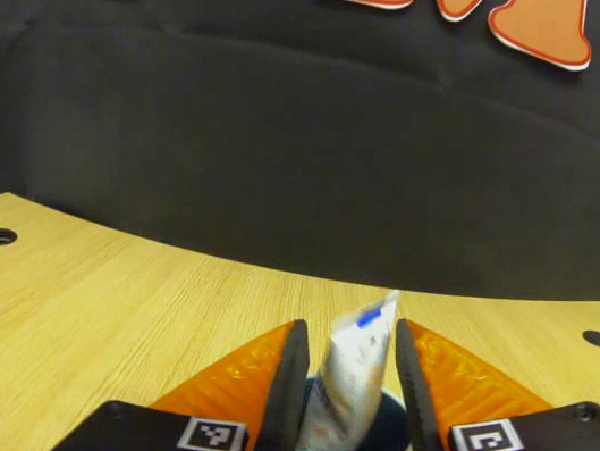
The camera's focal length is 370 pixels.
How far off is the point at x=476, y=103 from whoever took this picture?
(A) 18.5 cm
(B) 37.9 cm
(B)

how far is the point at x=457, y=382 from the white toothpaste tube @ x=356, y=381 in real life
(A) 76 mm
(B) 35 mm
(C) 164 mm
(B)

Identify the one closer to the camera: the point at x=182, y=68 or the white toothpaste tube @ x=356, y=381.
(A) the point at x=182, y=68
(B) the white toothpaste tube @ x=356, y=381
(B)

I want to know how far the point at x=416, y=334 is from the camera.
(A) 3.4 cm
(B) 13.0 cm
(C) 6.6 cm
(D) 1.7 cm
(B)

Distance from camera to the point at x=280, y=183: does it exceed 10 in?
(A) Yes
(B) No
(A)

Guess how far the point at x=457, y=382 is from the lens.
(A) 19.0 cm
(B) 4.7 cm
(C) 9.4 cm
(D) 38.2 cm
(C)

